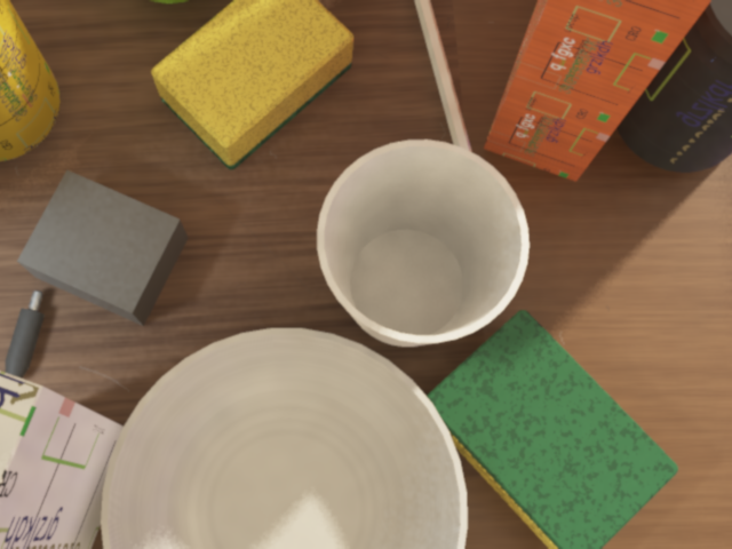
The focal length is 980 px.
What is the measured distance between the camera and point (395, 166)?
1.465ft

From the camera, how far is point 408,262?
50.4cm

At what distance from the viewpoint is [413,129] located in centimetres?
52.7

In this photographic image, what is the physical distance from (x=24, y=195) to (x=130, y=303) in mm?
98

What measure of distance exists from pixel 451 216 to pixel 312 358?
9.7 cm

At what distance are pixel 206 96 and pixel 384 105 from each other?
99 millimetres

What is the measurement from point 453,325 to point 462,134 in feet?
0.36

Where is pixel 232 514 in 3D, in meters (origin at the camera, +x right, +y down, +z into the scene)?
(-0.064, 0.115, 0.469)

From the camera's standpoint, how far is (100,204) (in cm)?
47.5

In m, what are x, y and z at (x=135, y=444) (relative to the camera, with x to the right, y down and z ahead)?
(-0.106, 0.078, 0.445)

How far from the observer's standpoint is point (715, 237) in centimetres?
51.9

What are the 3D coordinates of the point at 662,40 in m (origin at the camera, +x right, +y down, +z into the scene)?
(0.112, -0.089, 0.376)

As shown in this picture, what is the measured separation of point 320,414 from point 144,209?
13.2 cm

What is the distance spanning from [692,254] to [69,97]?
34.0 cm

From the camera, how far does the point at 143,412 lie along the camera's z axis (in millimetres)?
442

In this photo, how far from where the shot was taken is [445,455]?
1.464 ft

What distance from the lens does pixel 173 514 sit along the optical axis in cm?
46.1

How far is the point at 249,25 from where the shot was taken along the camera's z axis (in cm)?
49.9
